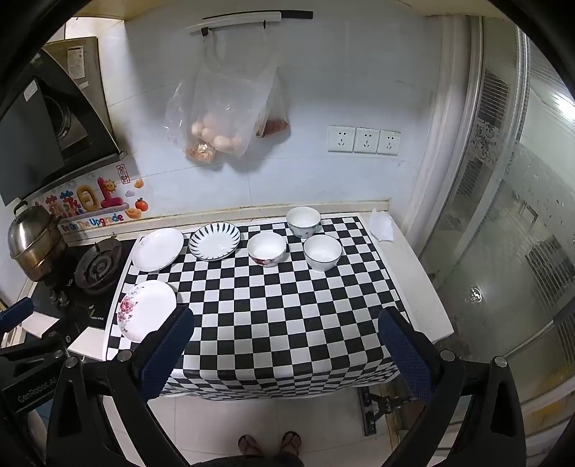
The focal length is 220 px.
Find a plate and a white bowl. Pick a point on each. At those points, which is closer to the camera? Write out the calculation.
Plate: at (216, 240), depth ≈ 72.1 cm
White bowl: at (322, 250), depth ≈ 63.0 cm
Compare the depths: 63.0 < 72.1
Answer: white bowl
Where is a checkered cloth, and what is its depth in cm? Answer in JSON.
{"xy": [286, 329], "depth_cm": 49.9}
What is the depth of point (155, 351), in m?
0.07
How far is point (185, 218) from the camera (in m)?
0.77
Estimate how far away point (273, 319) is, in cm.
51.9
